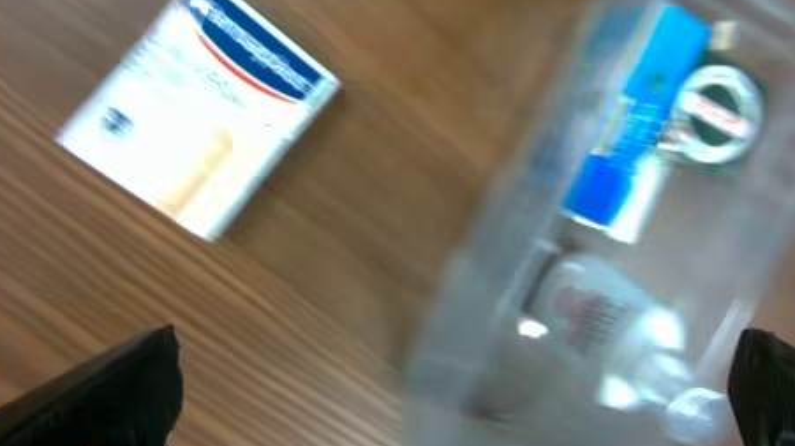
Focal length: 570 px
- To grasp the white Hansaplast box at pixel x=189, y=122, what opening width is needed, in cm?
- Roughly 8 cm.
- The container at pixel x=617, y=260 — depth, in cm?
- Roughly 40 cm.
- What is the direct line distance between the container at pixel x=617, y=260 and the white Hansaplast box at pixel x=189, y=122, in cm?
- Roughly 28 cm.
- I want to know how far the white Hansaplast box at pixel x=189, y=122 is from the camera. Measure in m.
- Roughly 0.28 m.
